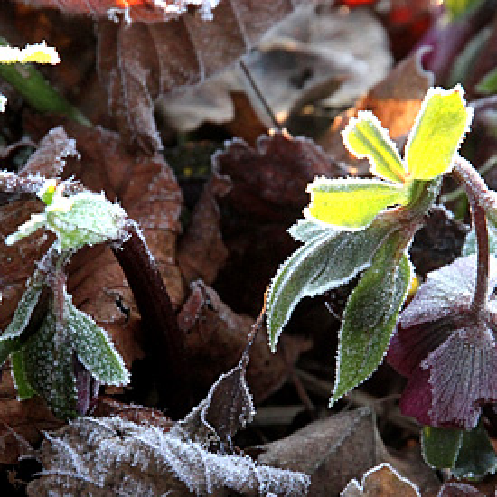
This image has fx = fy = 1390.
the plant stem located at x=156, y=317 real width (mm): 11
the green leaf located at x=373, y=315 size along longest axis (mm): 57
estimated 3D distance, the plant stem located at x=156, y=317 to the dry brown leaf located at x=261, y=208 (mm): 93
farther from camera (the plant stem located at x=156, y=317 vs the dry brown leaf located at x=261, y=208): dry brown leaf
